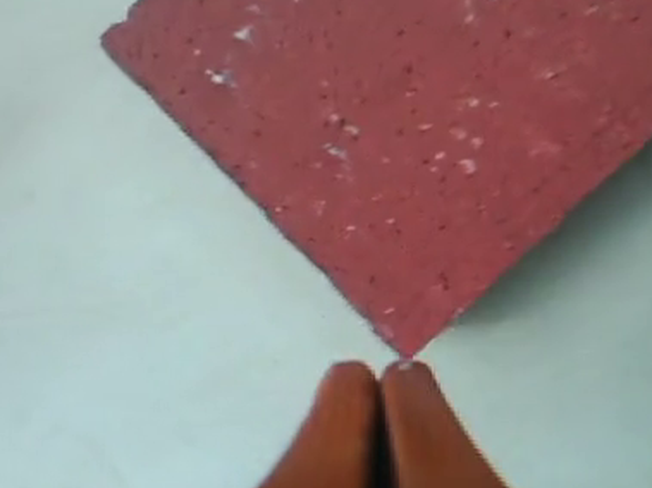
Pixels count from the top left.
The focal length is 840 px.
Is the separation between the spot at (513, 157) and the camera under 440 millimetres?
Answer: Yes.
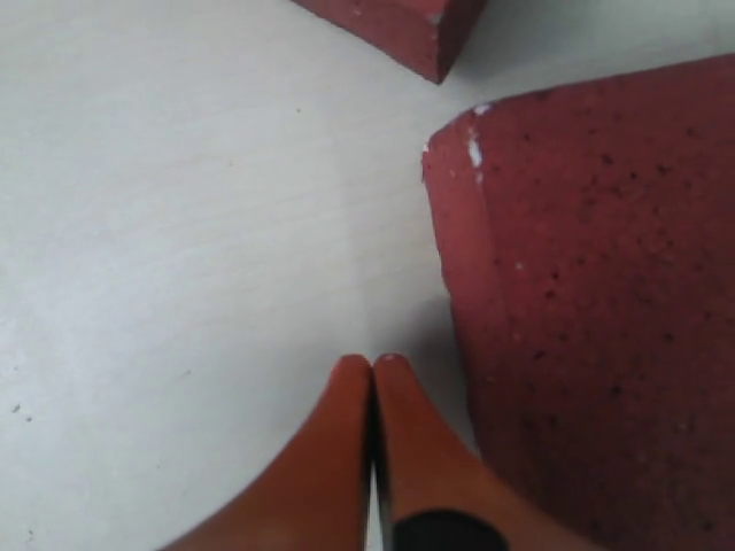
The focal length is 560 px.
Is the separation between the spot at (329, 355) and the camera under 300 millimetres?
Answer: Yes.
